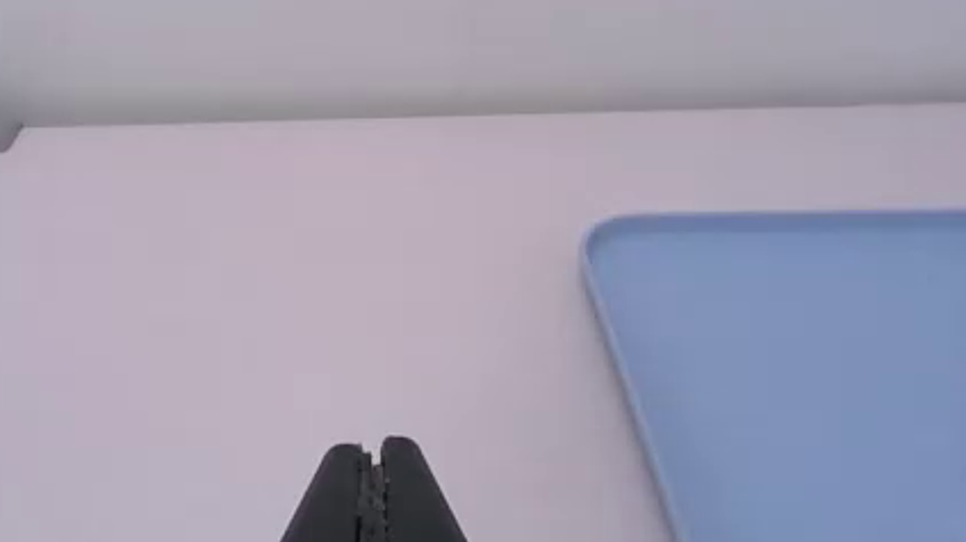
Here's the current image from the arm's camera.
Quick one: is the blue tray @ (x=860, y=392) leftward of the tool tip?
no

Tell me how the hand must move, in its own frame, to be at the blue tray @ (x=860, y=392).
right by 19.8 cm, down by 16.8 cm and forward by 21.5 cm

